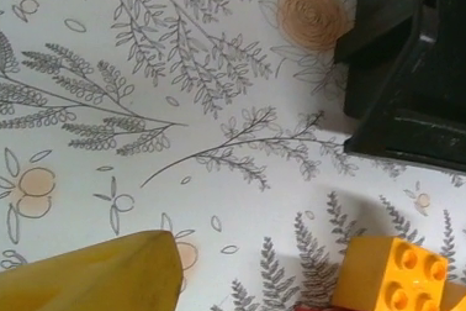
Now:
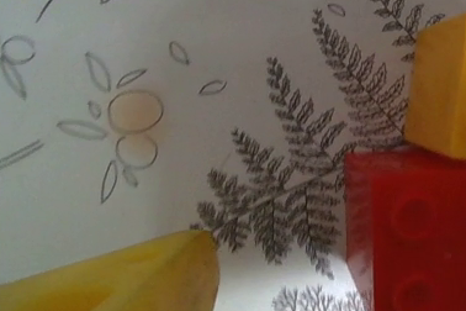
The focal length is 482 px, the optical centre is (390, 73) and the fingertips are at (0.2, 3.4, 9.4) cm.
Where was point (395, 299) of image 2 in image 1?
out of view
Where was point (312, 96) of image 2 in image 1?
[284, 266]
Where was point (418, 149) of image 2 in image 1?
[343, 310]
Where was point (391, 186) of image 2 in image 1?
out of view
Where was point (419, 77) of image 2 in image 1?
[347, 265]
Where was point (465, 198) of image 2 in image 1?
out of view
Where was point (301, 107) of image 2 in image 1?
[276, 272]
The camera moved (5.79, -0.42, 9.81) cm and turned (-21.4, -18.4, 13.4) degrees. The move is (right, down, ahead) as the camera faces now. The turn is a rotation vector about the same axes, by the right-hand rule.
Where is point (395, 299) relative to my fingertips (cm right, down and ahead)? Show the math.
Same point in image 1: out of view, so can't triangulate
Depth ≈ 9.5 cm
Right of the camera = (x - centre x) · depth / focal length = (395 - 390) · 9.5 / 482 = 0.1 cm
Down from the camera = (y - centre y) · depth / focal length = (299 - 73) · 9.5 / 482 = 4.5 cm
Offset = (right, down, depth) - fingertips = (0.1, 4.5, 9.5) - (0.2, 3.4, 9.4) = (-0.1, 1.1, 0.1) cm
Would closing now pinch that exact spot? yes
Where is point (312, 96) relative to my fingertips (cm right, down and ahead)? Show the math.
Same point in image 1: (284, 266)
Lens distortion: small
With the camera's turn undone = (284, 266) rotated by (21.4, 18.4, -13.4) degrees = (467, 76)
Disparity in x = 467 - 312 = 155 px
Pixels from centre = 467 - 390 = 77 px
Depth = (focal length · move right - pixels from centre · move ahead) / disparity = (482 · 5.79 - 77 · 9.81) / 155 = (2790.78 - 755.37) / 155 = 2035.41 / 155 = 13.1 cm
Right of the camera = (x - centre x) · depth / focal length = (312 - 390) · 13.1 / 482 = -2.1 cm
Down from the camera = (y - centre y) · depth / focal length = (96 - 73) · 13.1 / 482 = 0.6 cm
Offset = (right, down, depth) - fingertips = (-2.1, 0.6, 13.1) - (0.2, 3.4, 9.4) = (-2.3, -2.8, 3.7) cm
Would closing now pinch that exact spot? no
